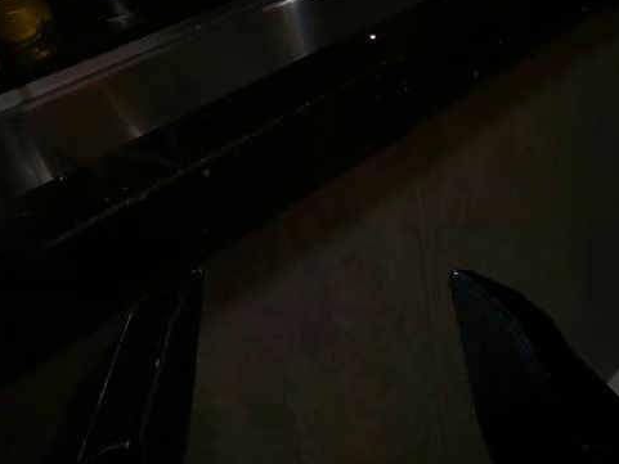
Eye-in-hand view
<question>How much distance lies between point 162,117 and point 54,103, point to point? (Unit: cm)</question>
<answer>Roughly 13.0 centimeters in a straight line.</answer>
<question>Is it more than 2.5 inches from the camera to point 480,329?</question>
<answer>Yes</answer>
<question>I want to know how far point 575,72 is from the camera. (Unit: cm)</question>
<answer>Roughly 47.8 centimeters.</answer>
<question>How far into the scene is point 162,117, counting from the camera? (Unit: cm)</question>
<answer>I'd say 66.0 centimeters.</answer>
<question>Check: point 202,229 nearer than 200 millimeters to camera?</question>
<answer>No</answer>
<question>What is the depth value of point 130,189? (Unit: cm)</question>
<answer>23.4 centimeters from the camera.</answer>
